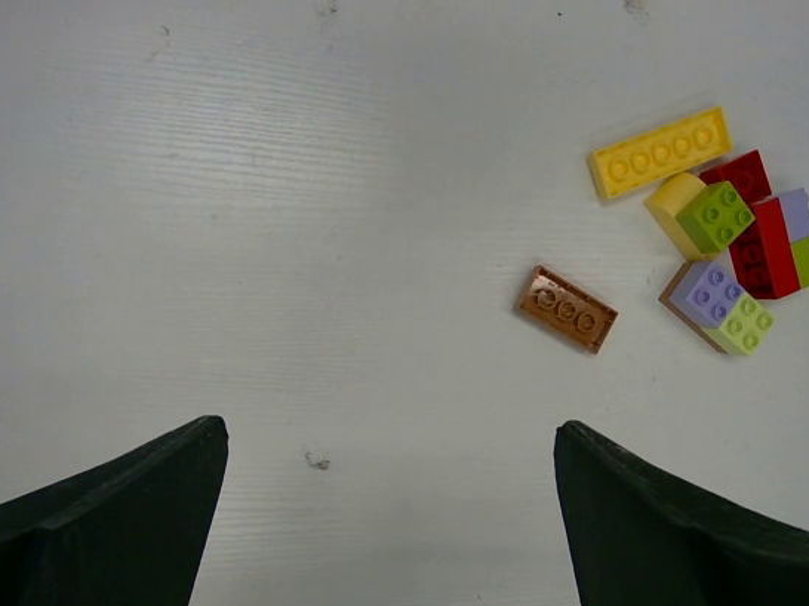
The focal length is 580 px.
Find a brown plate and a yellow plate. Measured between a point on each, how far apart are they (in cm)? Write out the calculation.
Brown plate: at (565, 308), depth ≈ 37.4 cm
Yellow plate: at (663, 151), depth ≈ 37.0 cm
Gap in the image plane ≈ 11.9 cm
Depth gap = 37.4 − 37.0 = 0.4 cm
Distance = √(gap in the image plane² + depth gap²) = √(11.9² + 0.4²) = 11.9 cm
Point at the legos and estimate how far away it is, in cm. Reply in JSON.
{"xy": [713, 218], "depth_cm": 34.8}
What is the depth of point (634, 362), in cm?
39.2
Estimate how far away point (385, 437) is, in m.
0.367
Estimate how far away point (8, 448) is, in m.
0.330
